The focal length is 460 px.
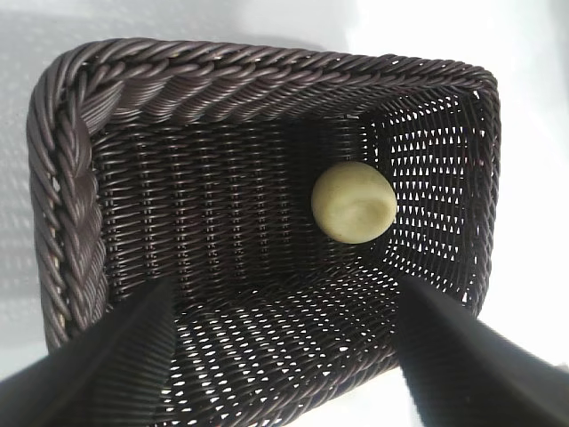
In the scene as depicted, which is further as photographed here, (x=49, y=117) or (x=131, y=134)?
(x=131, y=134)

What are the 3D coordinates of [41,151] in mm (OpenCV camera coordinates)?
(-86, -17, 161)

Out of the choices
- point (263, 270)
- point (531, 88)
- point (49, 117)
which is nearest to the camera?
point (49, 117)

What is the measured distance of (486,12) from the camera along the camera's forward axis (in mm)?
444

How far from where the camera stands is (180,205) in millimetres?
282

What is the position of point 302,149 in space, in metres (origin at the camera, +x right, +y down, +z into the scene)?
(0.009, -0.037, 0.327)

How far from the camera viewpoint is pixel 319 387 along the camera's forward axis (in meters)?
0.244

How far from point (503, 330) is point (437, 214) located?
0.909 feet

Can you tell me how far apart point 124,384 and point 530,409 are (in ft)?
0.221

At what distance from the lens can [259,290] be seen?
31.5 centimetres

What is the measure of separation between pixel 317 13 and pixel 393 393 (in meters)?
0.340

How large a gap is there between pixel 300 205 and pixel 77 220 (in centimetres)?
18.1

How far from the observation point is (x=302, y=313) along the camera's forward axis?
301 millimetres

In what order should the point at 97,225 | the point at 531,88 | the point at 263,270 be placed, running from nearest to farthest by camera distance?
the point at 97,225
the point at 263,270
the point at 531,88

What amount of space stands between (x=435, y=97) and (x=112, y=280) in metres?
0.228

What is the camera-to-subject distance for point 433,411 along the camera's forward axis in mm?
101

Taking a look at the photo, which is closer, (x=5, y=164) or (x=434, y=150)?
(x=5, y=164)

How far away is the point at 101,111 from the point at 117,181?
6.3cm

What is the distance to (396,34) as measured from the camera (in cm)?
38.0

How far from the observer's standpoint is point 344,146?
348mm

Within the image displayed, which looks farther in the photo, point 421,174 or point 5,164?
point 421,174

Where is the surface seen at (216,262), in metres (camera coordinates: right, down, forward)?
(-0.048, 0.040, 0.300)

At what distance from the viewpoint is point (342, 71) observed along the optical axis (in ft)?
0.726
